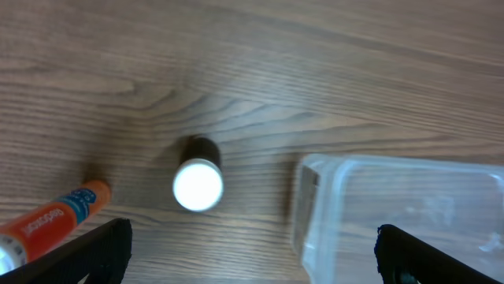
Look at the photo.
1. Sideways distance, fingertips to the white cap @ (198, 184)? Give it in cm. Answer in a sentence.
The left-right offset of the white cap @ (198, 184) with respect to the end effector is 3.2 centimetres left.
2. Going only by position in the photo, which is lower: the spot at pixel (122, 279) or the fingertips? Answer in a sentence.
In the photo, the spot at pixel (122, 279) appears lower than the fingertips.
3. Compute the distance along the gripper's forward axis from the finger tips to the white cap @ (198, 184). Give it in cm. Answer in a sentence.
In the gripper's forward direction, the gap from the tips to the white cap @ (198, 184) measures 5.6 centimetres.
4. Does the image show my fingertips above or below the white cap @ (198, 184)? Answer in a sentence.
The fingertips appear below the white cap @ (198, 184) in the image.
